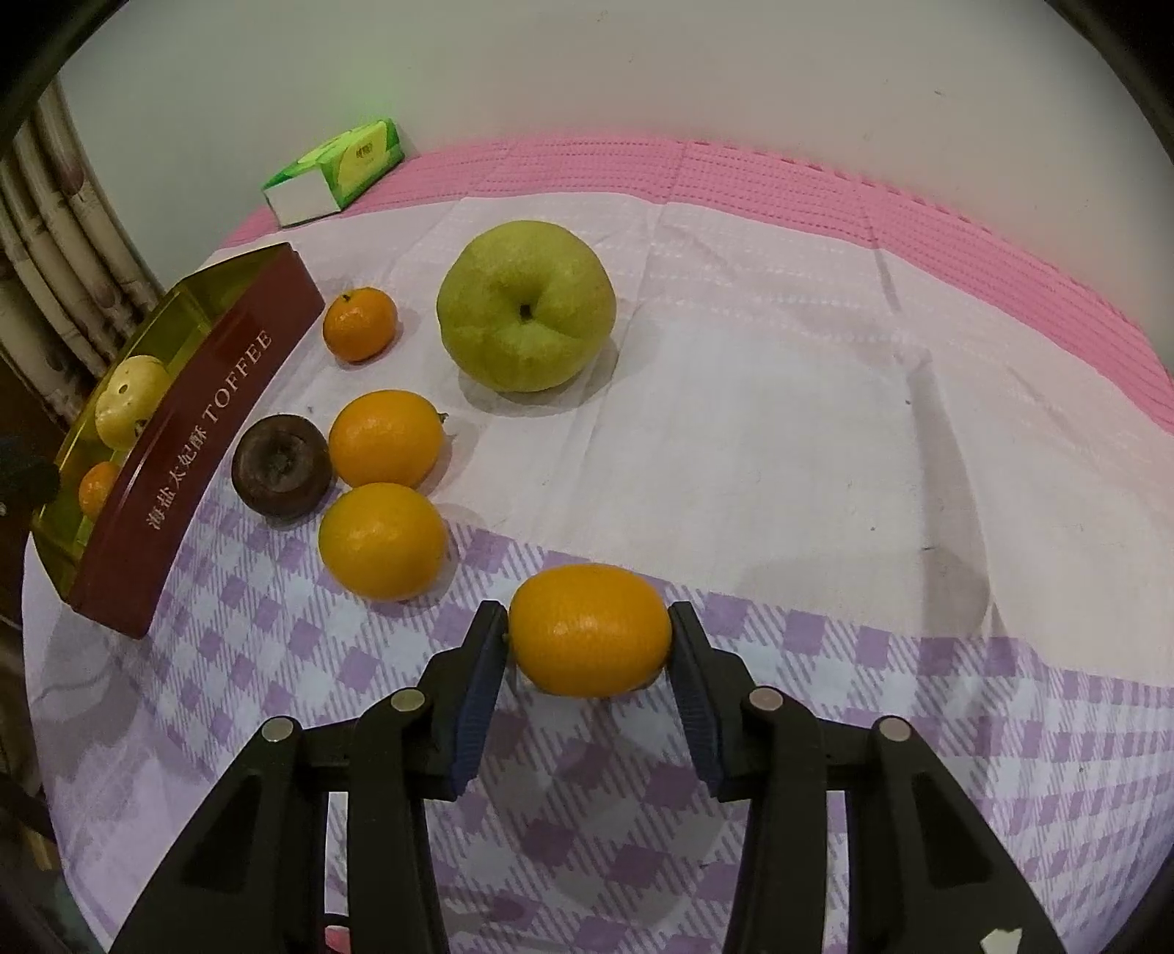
Q: Hey, quick one: is the green apple at pixel <527, 299> or the dark fruit at pixel <283, 472> the smaller object in real life?
1. the green apple
2. the dark fruit
A: 2. the dark fruit
Q: relative to the orange at pixel <588, 627>, is the dark fruit at pixel <283, 472> left or right in the picture?
1. left
2. right
A: 1. left
Q: Does the orange at pixel <588, 627> come in wider than 0.017 metres?
1. No
2. Yes
A: 2. Yes
Q: Which is it in the photo: is the dark fruit at pixel <283, 472> to the left or to the right of the green apple at pixel <527, 299>?
1. right
2. left
A: 2. left
Q: Looking at the frame, which way is the orange at pixel <588, 627> from the dark fruit at pixel <283, 472>, up or down?
1. up
2. down
A: 2. down
Q: Which way in the image, up or down, should the robot move the green apple at pixel <527, 299> to put it at the dark fruit at pixel <283, 472>?
1. down
2. up
A: 1. down
